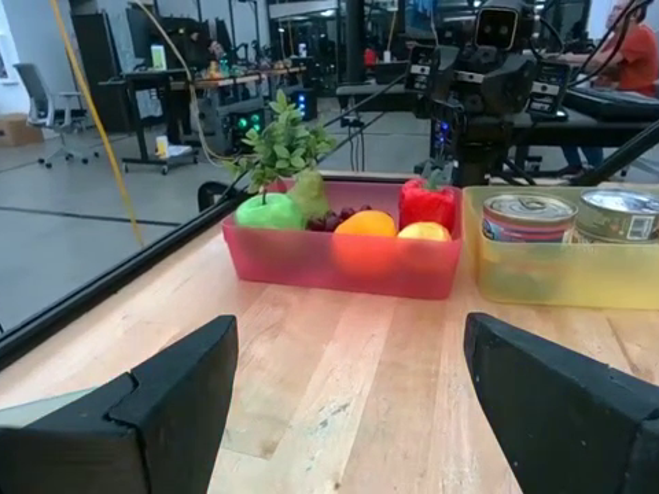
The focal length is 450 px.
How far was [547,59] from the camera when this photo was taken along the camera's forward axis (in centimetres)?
49.3

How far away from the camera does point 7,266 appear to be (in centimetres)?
249.5

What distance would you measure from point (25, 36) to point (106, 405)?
239.99 inches

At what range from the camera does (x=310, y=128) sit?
657 millimetres

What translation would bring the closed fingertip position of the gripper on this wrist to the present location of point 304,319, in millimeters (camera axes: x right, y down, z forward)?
(-30, 49, 314)

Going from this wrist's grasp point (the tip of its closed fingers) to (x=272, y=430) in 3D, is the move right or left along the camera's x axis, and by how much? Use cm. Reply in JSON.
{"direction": "left", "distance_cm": 4.4}

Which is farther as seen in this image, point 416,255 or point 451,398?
point 416,255

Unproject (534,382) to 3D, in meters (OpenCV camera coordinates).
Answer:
(0.036, 0.024, 0.079)

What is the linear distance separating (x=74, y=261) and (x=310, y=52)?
328.2 cm

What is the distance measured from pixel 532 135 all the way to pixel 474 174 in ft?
1.469

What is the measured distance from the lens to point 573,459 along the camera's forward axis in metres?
0.070

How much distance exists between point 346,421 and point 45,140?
19.938ft

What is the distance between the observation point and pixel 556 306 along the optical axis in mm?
420

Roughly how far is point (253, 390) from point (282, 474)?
80 millimetres

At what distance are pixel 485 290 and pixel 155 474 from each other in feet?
1.298

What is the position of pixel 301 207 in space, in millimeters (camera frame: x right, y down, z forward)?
(-36, -49, 561)

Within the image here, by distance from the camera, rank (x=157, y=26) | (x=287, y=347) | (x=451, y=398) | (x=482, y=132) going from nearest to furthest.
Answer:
(x=451, y=398)
(x=287, y=347)
(x=482, y=132)
(x=157, y=26)

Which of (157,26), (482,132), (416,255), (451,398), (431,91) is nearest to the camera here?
(451,398)

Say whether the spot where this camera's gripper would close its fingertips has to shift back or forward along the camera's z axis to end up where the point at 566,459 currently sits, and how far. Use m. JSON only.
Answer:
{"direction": "back", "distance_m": 0.038}

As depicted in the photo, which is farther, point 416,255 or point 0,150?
point 0,150

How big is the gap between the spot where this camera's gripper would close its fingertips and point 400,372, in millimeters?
255

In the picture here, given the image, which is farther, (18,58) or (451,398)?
(18,58)

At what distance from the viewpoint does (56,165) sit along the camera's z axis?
4.837 m

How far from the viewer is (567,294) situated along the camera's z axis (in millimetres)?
403

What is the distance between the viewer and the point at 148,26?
4.251 metres

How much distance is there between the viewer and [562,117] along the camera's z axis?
1.009m

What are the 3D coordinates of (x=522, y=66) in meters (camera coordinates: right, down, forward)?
(0.206, -0.193, 0.484)
